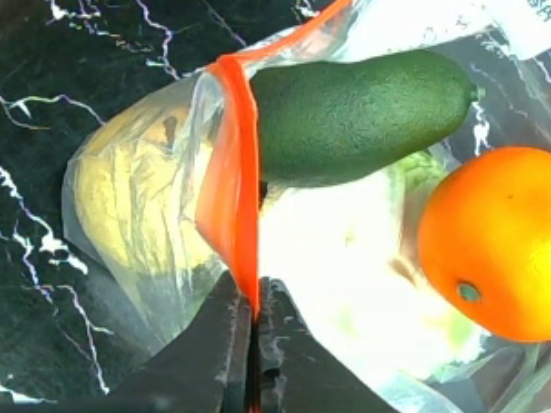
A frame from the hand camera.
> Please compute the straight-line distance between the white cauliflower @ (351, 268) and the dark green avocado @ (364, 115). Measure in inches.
Roughly 2.8in in a straight line.
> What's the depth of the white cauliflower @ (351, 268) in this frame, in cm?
Around 29.5cm.
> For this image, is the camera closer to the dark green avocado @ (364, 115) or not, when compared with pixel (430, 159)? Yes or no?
yes
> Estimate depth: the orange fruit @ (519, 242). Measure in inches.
It's roughly 9.7in from the lens.
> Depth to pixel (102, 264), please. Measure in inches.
That's 13.5in.
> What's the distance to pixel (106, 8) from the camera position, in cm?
36.0cm or so.
